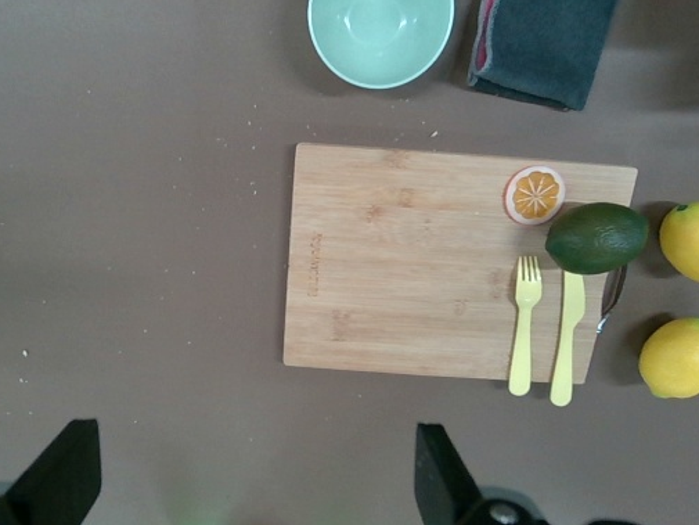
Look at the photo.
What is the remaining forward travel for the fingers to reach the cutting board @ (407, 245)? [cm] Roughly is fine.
37
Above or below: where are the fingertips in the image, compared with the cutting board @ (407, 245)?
below
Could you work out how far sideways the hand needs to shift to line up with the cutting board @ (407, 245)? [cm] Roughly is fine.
12 to the right
